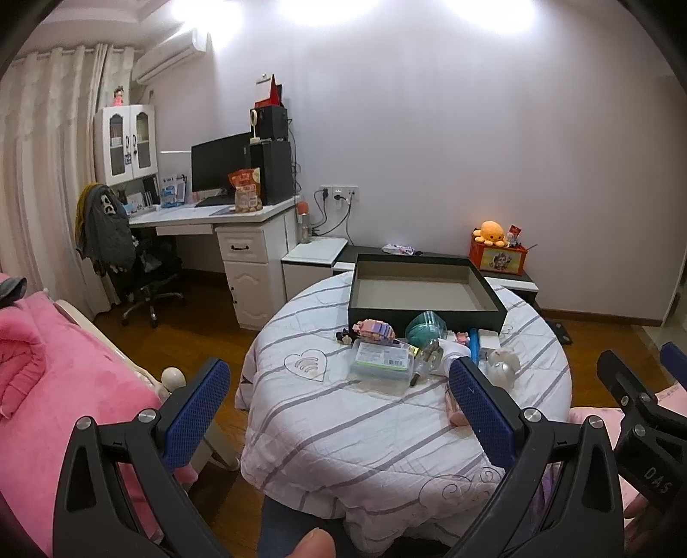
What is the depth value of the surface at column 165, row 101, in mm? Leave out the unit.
1539

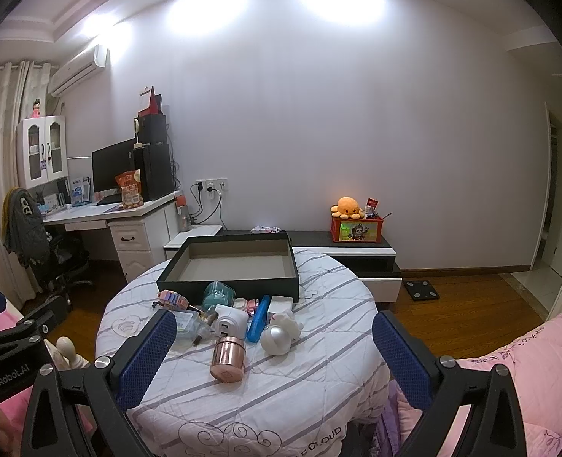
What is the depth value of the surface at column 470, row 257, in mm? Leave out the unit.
1660

